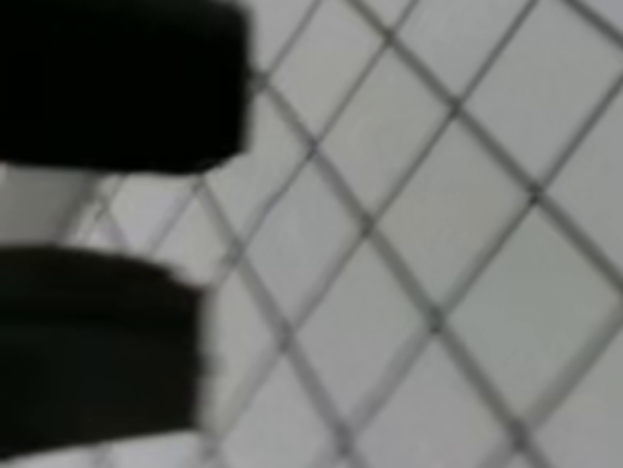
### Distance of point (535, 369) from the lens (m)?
Point (535, 369) sits about 0.305m away.

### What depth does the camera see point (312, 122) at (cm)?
About 41.5cm from the camera.

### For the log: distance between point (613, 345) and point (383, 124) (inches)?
It's about 4.7in.

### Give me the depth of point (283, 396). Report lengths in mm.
It's roughly 373mm from the lens.

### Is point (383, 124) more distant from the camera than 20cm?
Yep

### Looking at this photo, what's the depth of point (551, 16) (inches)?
About 13.7in from the camera.

